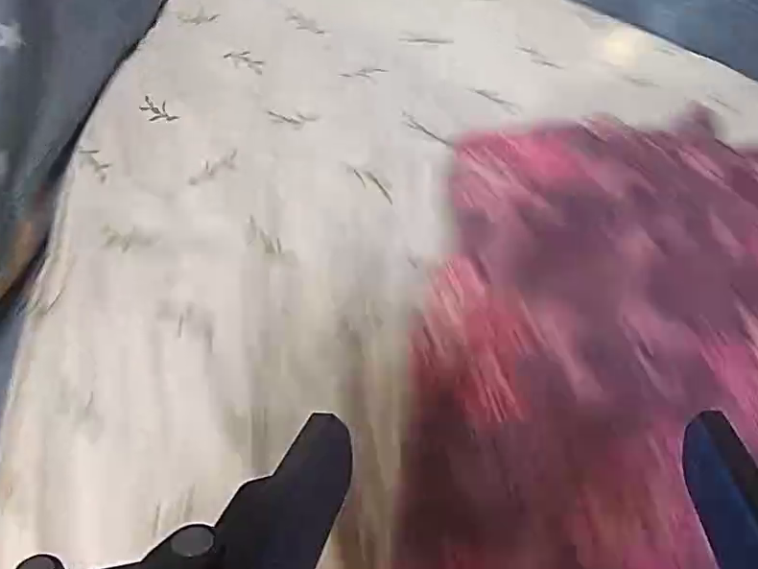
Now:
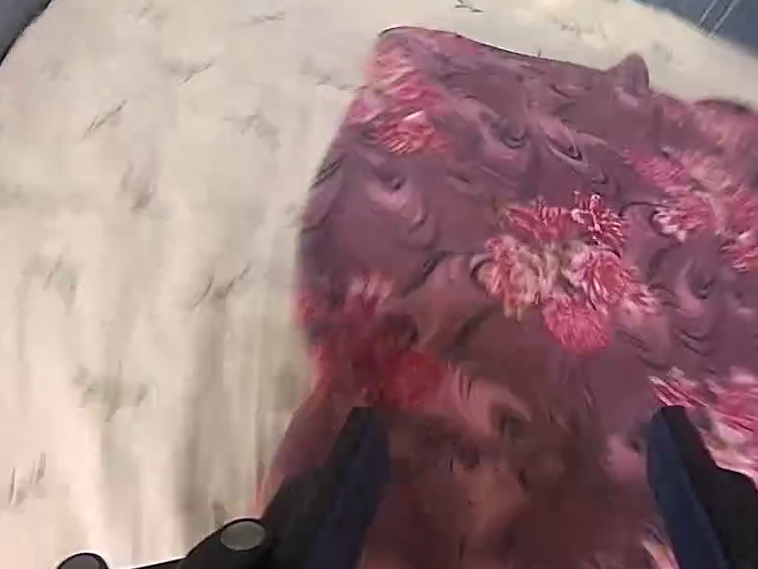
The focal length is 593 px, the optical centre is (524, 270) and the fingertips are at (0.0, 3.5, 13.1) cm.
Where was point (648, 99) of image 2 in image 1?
[710, 152]
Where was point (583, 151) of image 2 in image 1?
[656, 204]
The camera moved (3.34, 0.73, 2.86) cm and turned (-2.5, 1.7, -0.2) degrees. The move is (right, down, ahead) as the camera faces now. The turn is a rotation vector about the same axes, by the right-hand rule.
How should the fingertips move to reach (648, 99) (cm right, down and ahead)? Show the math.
In image 1: (710, 152)
Lens distortion: too large to triangulate
Estimated depth ≈ 27.6 cm
Right of the camera ≈ 6.0 cm
Down from the camera ≈ -8.3 cm
From the fingertips = (right, down, depth) − fingertips = (6.0, -8.3, 27.6) − (0.0, 3.5, 13.1) = (6.0, -11.8, 14.5) cm
Would the fingertips close on that exact spot? no
